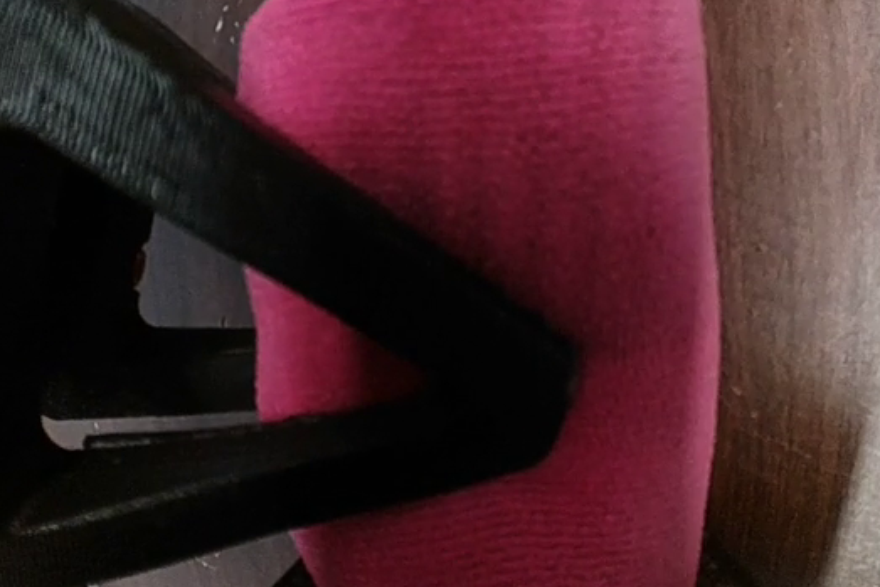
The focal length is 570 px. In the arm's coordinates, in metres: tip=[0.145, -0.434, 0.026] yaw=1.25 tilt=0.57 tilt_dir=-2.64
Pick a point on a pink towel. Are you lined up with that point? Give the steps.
Pink towel: pixel (495, 68)
Where the gripper would land: (549, 501)
Offset right in the image ≈ 0.014 m (as if seen from straight overhead; perspective puts the point's pixel left of the landing spot)
Offset up in the image ≈ 0.071 m
Image right, in the arm's axes = (cos(yaw), sin(yaw)) = (cos(1.25), sin(1.25)) = (0.315, 0.949)
Image up, in the arm's axes = (-sin(yaw), cos(yaw)) = (-0.949, 0.315)
Move = offset right × image right + offset up × image up = 0.014 × (0.315, 0.949) + 0.071 × (-0.949, 0.315) = (-0.063, 0.036) m
Target = tip + move = (0.145, -0.434) + (-0.063, 0.036) = (0.082, -0.398) m
Length of the move = √((-0.063)² + 0.036²) = 0.073 m
Lined up (within 0.02 m)? 0.073 ≥ 0.02, so no
